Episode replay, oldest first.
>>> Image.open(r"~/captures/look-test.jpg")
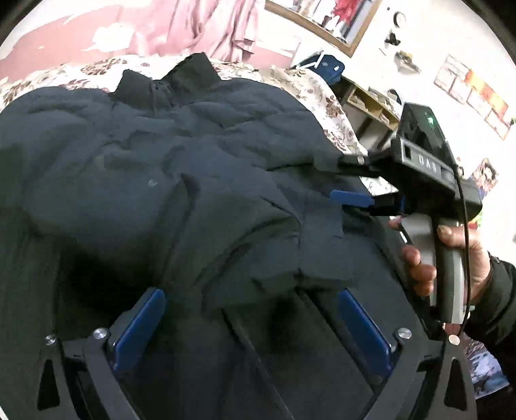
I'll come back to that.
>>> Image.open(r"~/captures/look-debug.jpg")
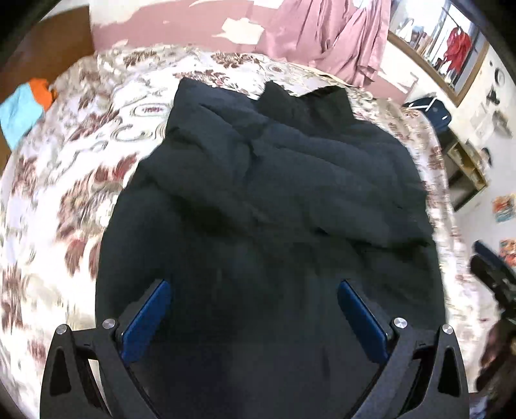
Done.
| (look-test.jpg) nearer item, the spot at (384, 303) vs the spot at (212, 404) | the spot at (212, 404) |
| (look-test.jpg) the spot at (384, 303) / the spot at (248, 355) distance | 108 mm |
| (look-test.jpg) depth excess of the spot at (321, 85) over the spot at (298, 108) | 650 mm |
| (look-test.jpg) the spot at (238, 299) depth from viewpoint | 119 mm |
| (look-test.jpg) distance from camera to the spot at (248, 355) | 103 mm |
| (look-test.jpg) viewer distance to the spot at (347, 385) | 91 mm |
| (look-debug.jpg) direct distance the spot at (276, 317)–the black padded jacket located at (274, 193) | 129 mm |
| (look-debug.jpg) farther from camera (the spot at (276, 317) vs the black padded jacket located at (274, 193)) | the black padded jacket located at (274, 193) |
